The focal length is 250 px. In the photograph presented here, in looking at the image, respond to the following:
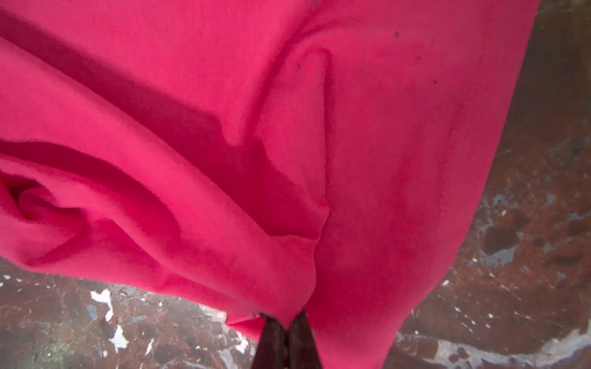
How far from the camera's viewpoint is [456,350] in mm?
144

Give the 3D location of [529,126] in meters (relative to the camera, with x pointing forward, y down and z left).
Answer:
(0.123, -0.026, -0.109)

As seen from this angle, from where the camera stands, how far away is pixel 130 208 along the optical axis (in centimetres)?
10.5

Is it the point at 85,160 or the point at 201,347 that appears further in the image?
the point at 201,347

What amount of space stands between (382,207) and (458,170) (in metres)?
0.038

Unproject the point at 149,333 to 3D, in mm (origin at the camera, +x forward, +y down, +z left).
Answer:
(136, 74, 79)

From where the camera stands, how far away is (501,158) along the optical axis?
0.125 m

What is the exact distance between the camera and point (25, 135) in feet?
0.336

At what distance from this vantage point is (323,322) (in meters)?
0.119

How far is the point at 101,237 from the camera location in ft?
0.365

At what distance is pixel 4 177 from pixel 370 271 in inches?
6.64

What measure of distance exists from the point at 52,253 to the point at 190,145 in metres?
0.077

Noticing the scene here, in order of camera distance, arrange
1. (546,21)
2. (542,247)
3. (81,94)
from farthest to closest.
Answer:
(542,247)
(546,21)
(81,94)

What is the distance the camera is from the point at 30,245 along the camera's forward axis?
0.351 feet

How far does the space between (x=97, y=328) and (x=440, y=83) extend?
0.673 ft

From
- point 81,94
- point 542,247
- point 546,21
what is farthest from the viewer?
point 542,247

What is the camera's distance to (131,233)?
0.105 m

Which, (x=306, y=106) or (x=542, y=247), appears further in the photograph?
(x=542, y=247)

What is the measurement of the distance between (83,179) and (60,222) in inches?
0.94

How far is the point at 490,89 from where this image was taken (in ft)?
0.377

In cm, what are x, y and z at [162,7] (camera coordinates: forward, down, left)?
(9.8, -6.8, 5.5)

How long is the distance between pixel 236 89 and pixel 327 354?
118mm

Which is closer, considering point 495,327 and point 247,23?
point 247,23
